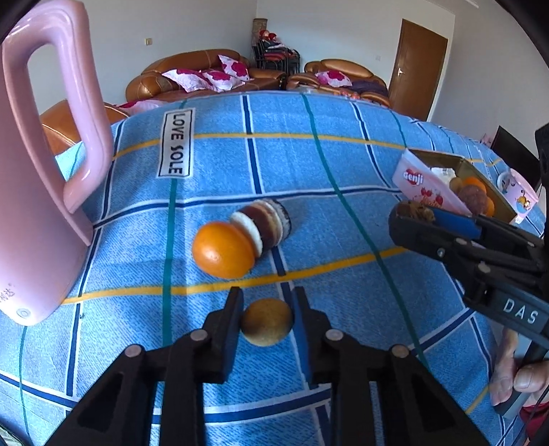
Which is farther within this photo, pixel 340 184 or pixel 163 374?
pixel 340 184

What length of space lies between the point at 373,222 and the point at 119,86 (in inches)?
97.79

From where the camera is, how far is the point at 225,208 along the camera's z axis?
0.182 metres

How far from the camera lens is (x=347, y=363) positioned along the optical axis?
0.058m

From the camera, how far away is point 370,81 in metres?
2.719

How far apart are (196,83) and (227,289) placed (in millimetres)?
2122

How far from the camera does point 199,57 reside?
2.001 meters

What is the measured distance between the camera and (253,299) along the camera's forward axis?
0.132 meters

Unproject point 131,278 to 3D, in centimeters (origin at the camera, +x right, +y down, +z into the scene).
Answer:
(-9.9, 3.7, 12.6)

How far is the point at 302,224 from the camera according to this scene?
0.588 ft

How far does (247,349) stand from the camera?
10.8 centimetres

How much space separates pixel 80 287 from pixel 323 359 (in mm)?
177

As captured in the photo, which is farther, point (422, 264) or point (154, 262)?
point (422, 264)

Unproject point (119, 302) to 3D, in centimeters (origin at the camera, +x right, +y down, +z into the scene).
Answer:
(-10.1, 5.1, 11.1)

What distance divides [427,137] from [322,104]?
205mm

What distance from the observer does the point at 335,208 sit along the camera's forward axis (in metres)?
0.197

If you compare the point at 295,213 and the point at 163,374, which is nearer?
the point at 163,374
